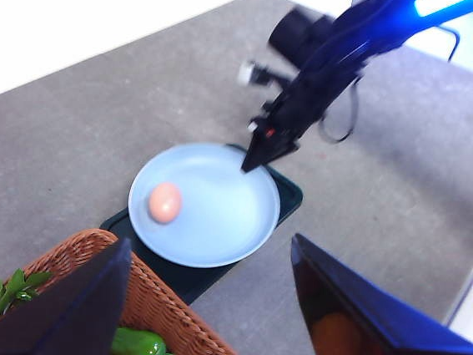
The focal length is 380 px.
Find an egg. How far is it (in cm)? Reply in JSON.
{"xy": [166, 198], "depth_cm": 52.3}
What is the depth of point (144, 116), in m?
0.713
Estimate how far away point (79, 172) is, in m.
0.604
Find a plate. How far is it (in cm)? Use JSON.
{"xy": [227, 217], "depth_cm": 54.2}
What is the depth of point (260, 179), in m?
0.578
